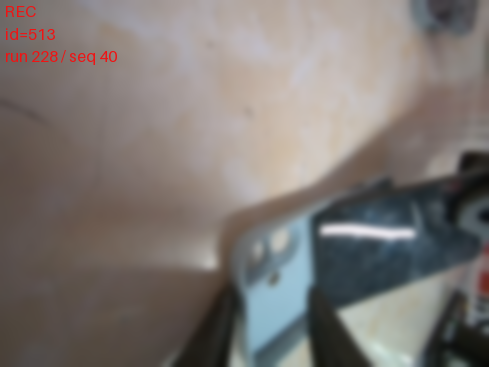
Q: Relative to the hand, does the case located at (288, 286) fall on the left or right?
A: Right
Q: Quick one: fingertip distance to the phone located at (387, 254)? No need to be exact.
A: 86 millimetres
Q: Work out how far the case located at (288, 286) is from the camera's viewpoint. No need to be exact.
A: 117 millimetres
